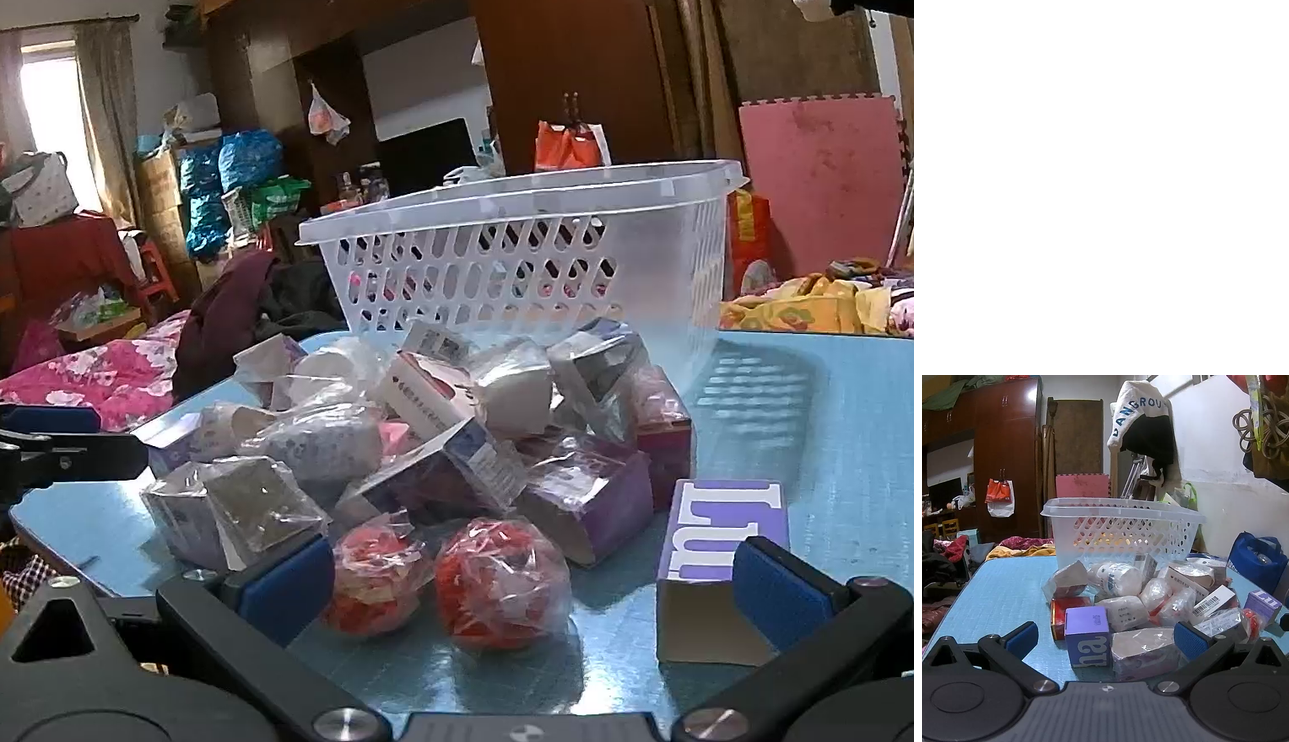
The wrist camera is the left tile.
z offset the spot at x=121, y=51 from the spot at x=628, y=221:
301 cm
farther object (the purple box at pixel x=720, y=545 | the spot at x=285, y=35):
the spot at x=285, y=35
estimated 3D distance, the spot at x=121, y=51 to the purple box at pixel x=720, y=545:
444 cm
Euclidean distance the spot at x=211, y=263 to the spot at x=501, y=206:
345 cm
camera depth of the spot at x=76, y=142:
320 cm
the spot at x=501, y=206 depth value:
32 cm
viewer distance to the spot at x=417, y=186:
324 cm
3D distance between the spot at x=628, y=221 and the spot at x=76, y=142:
404 cm
